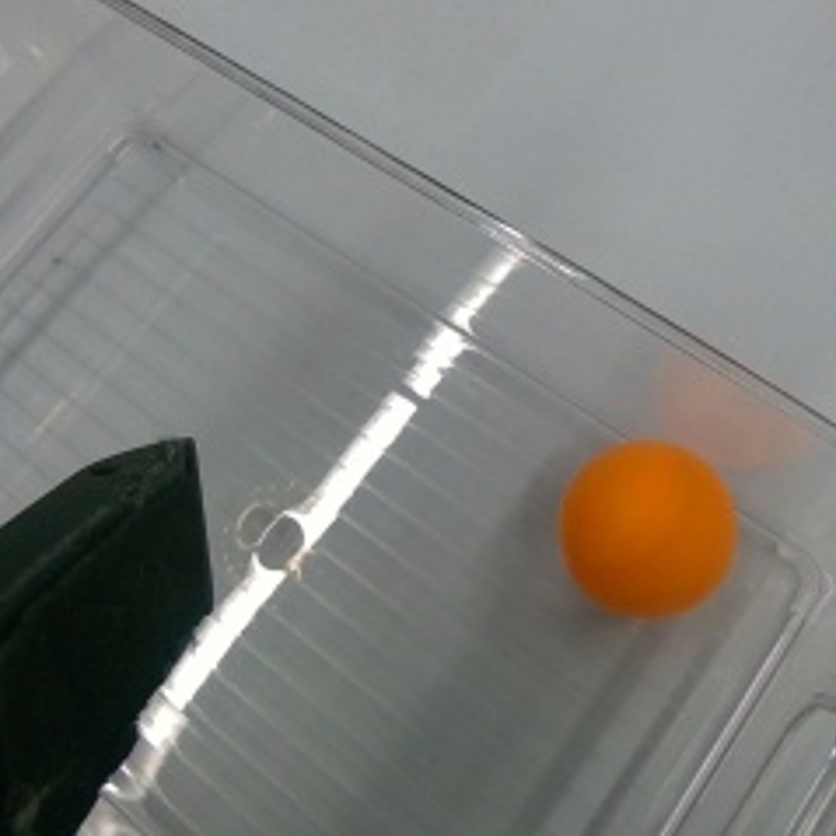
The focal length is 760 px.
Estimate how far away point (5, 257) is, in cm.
24.7
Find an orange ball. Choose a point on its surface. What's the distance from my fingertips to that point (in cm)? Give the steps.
Where the fingertips would meet: at (575, 466), depth ≈ 11.4 cm
Orange ball: at (648, 526), depth ≈ 16.0 cm
Ahead = object depth - fingertip depth = 16.0 - 11.4 = 4.6 cm
Right of the fingertips ≈ 1.9 cm
Down from the fingertips ≈ 1.6 cm
Straight-line distance = sqrt(ahead^2 + right^2 + down^2) = sqrt(4.6^2 + 1.9^2 + 1.6^2) = 5.2 cm
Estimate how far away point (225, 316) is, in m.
0.231
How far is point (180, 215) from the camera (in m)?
0.243
